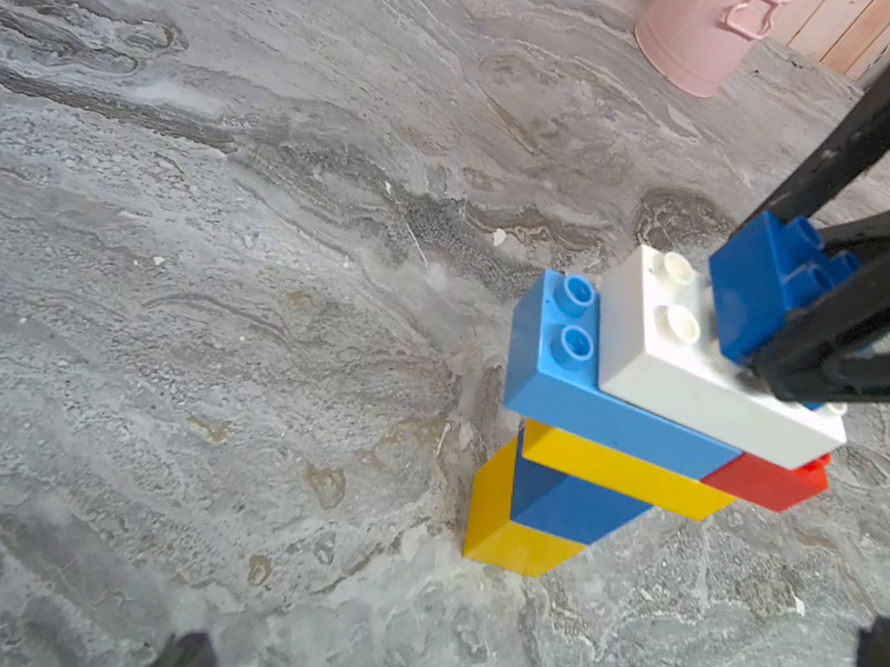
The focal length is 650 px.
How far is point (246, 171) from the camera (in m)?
0.277
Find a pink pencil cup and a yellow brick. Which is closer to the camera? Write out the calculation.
Pink pencil cup: pixel (718, 2), depth ≈ 49.3 cm
Yellow brick: pixel (558, 449), depth ≈ 16.0 cm
Compare the depths: 16.0 < 49.3
Closer to the camera: yellow brick
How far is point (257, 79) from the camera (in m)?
0.308
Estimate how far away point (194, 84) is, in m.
0.288
